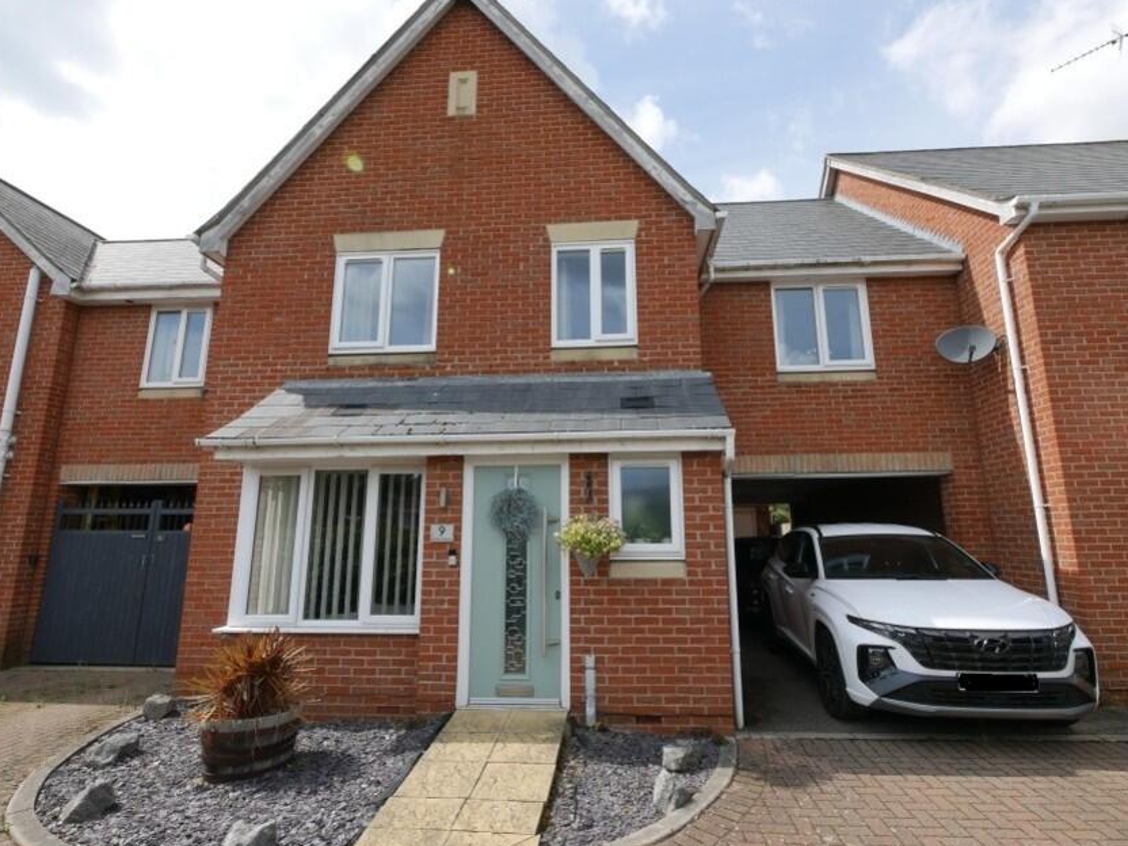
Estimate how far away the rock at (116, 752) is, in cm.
402.4
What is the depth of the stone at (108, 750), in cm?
402.4
